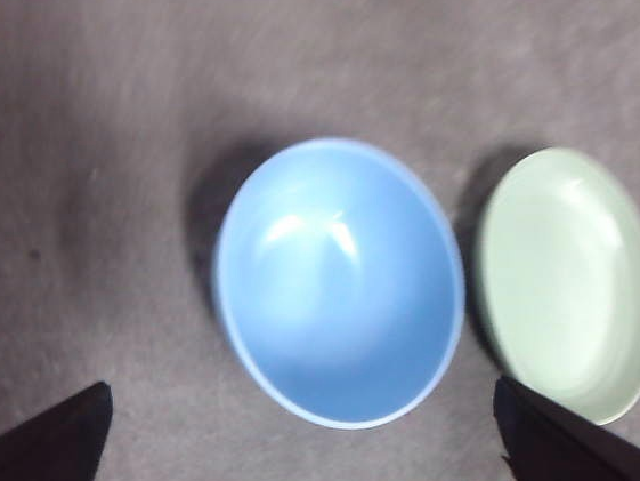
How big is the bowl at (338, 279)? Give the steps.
Actual span ≈ 13.9 cm
Opposite edges: (275, 154), (404, 413)
Apparent span = √((404 − 275)² + (413 − 154)²) = 289 px
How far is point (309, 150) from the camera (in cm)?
24.7
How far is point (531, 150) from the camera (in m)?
0.41
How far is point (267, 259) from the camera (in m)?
0.28
